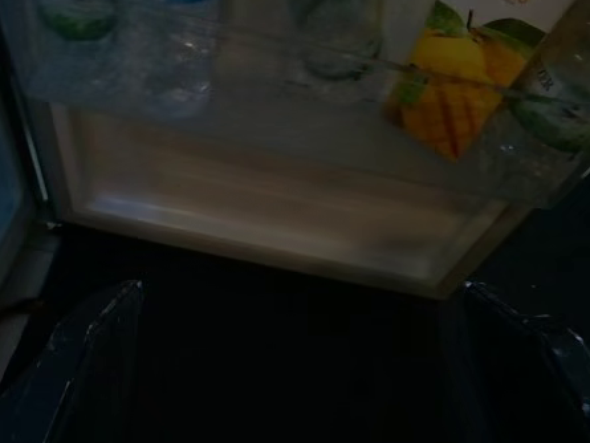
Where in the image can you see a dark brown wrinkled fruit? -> Not in this picture.
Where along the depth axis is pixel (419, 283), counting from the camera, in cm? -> 66.3
